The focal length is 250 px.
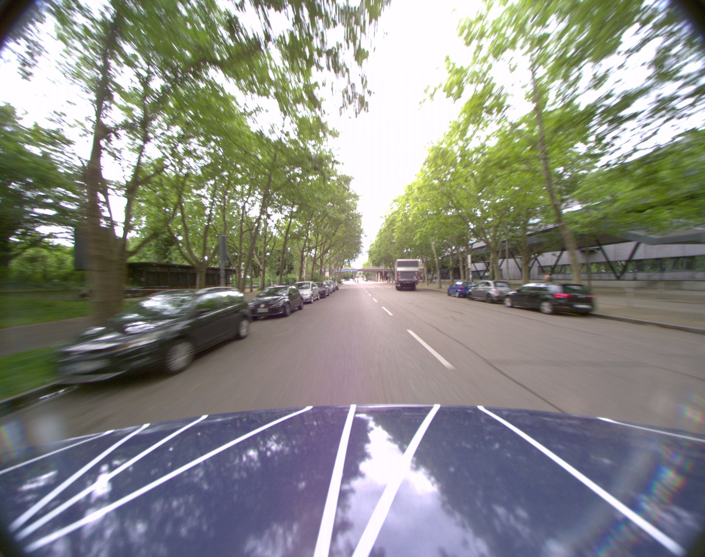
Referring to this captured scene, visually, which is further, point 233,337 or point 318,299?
point 318,299

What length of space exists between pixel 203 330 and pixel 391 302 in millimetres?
12714

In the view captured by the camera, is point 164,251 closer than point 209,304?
No

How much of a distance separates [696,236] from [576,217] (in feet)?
28.5

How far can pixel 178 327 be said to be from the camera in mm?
4803

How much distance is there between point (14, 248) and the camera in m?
19.8

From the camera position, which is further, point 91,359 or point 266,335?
point 266,335

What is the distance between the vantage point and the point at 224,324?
614cm

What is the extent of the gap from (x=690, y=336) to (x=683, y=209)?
1111cm

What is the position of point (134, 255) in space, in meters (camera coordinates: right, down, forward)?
(-12.79, -1.50, 14.42)

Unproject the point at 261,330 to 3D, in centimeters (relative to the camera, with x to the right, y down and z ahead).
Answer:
(-341, 179, 910)

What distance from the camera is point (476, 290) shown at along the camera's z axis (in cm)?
1720

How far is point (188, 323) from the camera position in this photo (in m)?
5.01

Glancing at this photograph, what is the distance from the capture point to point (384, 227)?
42.1 meters

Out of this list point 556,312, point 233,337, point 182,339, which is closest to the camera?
point 182,339

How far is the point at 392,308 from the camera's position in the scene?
13252 millimetres

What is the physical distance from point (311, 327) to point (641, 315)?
1309 cm

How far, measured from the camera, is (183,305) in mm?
5540

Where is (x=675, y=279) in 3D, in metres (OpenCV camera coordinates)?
(33.00, -0.17, 25.43)

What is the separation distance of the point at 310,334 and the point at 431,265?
6028 cm

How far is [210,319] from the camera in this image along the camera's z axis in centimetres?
564

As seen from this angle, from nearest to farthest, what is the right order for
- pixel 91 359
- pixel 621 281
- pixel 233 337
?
1. pixel 91 359
2. pixel 233 337
3. pixel 621 281

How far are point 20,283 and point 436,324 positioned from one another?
26.1 metres
